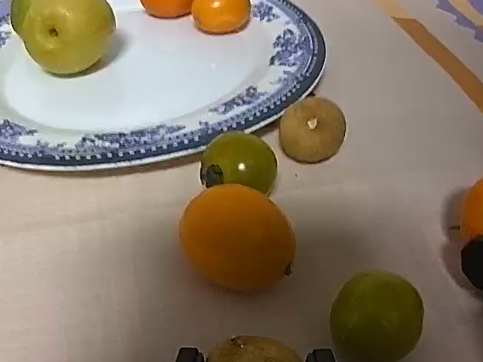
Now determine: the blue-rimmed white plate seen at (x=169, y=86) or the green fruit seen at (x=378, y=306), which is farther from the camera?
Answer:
The blue-rimmed white plate is farther.
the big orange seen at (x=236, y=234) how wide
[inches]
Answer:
Approximately 1.2 inches.
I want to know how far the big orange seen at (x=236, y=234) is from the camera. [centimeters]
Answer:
Roughly 13.6 centimeters from the viewpoint.
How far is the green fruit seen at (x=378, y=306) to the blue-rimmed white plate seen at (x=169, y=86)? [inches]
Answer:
roughly 6.1 inches
